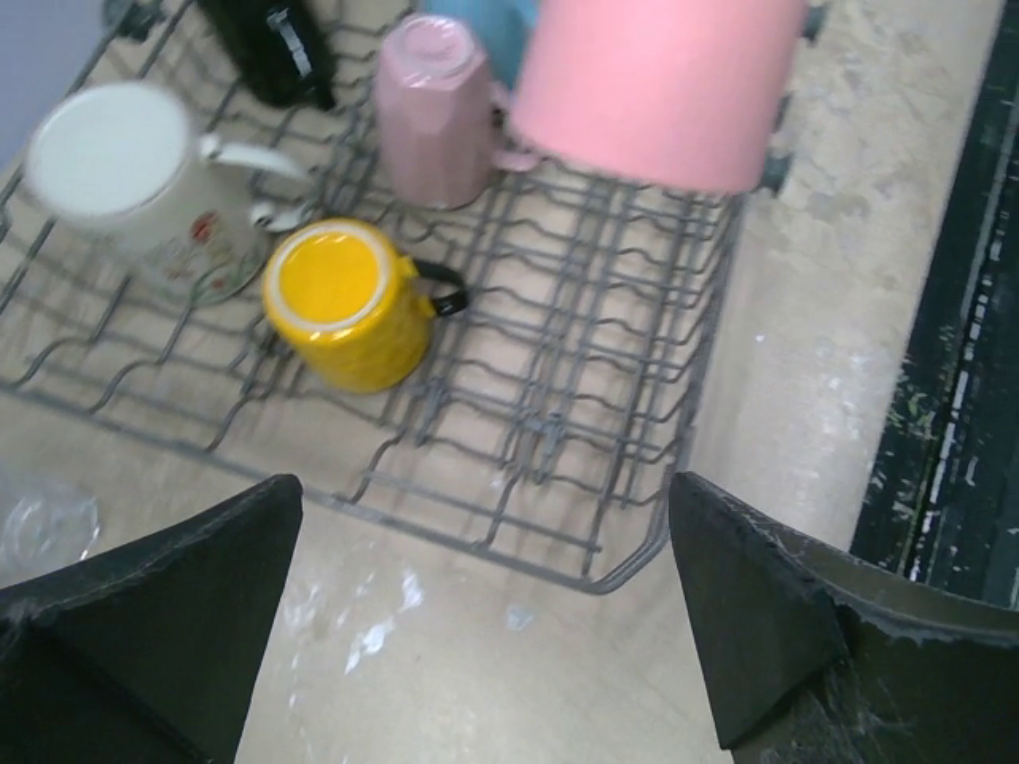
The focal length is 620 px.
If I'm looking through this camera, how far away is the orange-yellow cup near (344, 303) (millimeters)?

Its depth is about 354 millimeters.

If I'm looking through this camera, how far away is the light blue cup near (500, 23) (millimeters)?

Its depth is about 427 millimeters.

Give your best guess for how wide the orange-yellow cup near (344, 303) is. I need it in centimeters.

Something like 11.5 centimeters.

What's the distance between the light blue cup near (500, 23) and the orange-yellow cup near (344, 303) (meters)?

It comes to 0.235 meters.

